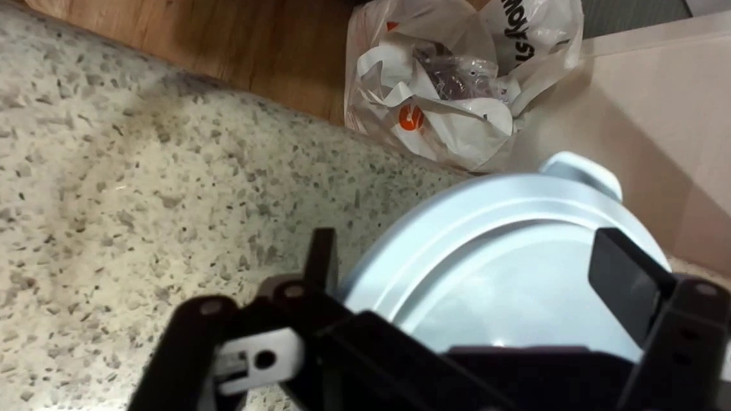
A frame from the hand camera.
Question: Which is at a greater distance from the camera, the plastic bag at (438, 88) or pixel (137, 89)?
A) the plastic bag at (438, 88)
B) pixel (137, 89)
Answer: A)

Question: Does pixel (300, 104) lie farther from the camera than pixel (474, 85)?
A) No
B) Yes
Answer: B)

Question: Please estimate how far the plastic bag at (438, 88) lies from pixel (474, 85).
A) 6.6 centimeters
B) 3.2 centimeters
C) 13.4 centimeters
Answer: A)

